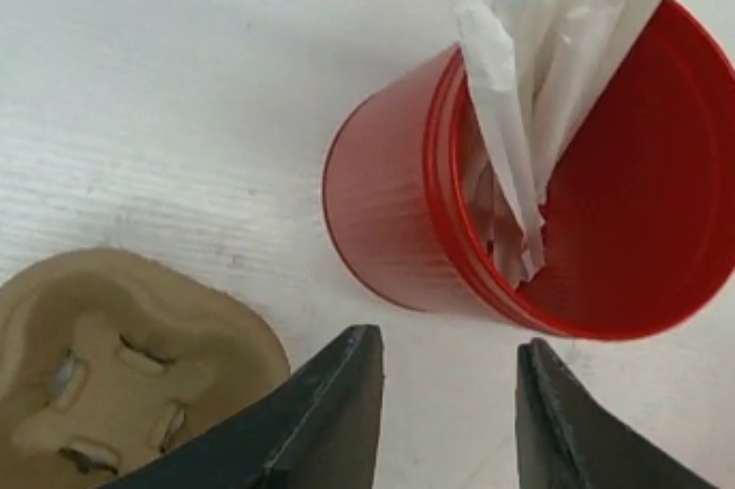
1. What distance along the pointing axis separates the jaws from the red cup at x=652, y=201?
~127 mm
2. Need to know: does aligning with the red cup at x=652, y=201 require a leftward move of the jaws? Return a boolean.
False
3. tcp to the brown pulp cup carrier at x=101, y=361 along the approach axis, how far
~83 mm
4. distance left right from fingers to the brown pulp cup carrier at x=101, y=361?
135 mm to the left
